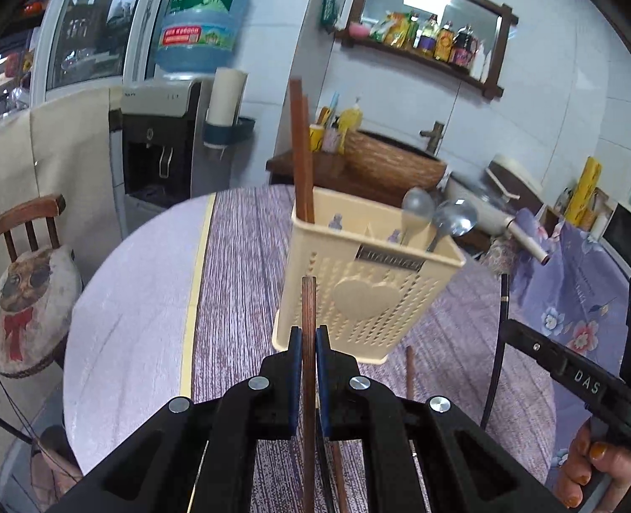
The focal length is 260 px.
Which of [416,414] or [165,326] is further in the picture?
[165,326]

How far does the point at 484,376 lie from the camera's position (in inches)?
10.85

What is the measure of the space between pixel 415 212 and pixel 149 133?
0.76 m

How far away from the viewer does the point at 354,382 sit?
76 mm

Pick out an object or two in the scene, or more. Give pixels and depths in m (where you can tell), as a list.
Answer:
- water dispenser (161, 141)
- wooden chair (27, 255)
- loose brown chopstick (410, 372): 0.266 m
- cream perforated utensil holder (367, 276): 0.190 m

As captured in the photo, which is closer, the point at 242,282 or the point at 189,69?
the point at 242,282

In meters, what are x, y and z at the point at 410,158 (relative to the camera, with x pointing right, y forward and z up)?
(0.282, 0.695, 0.295)

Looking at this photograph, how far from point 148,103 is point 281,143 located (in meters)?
0.48

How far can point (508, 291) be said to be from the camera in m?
0.17

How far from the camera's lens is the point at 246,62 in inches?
26.36

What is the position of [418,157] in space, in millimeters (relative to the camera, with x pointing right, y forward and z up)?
(313, 696, 301)

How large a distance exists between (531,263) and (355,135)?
2.338 feet

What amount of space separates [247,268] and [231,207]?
174mm

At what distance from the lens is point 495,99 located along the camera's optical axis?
78.7cm

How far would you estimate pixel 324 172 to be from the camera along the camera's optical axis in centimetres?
79.0

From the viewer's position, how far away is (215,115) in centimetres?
58.8

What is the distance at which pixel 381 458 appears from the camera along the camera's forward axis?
0.04m

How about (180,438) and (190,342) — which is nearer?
(180,438)
